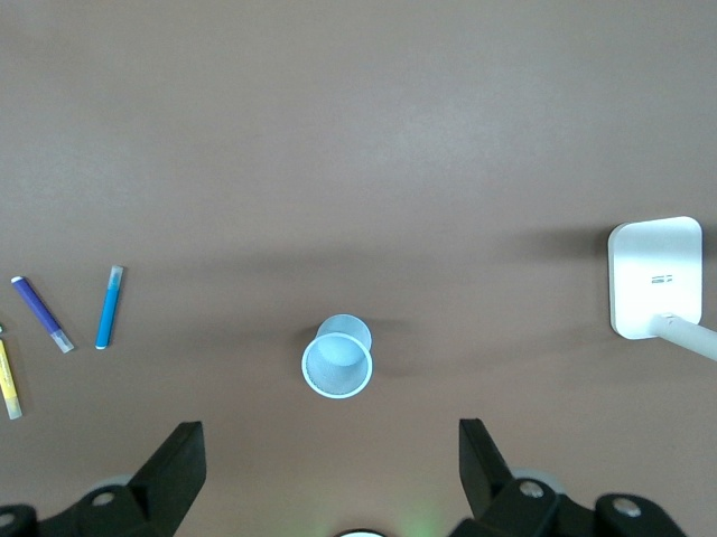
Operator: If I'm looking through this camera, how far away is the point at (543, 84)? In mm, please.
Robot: Maybe 569 millimeters.
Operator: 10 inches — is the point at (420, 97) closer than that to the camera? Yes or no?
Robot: No
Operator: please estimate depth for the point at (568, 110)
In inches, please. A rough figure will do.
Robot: 23 inches.
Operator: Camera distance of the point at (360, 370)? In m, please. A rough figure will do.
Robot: 0.60 meters or so.
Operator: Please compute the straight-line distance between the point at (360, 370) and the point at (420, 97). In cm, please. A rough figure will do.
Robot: Around 38 centimeters.
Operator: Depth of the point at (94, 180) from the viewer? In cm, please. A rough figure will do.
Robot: I'd estimate 61 centimeters.
